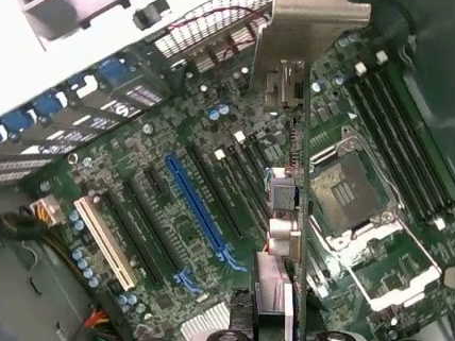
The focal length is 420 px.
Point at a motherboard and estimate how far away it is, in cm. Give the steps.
Position in the image: (166, 203)
Edge pixels: (110, 292), (432, 143)
Size in the image = √((432 - 110)² + (292 - 143)²) = 355 px
Real size ≈ 30.8 cm
Distance = focal length × real size / size in the image = 420 × 30.8 / 355 = 36.4 cm
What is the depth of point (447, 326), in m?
0.386
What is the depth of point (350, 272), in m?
0.341
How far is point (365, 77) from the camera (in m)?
0.355
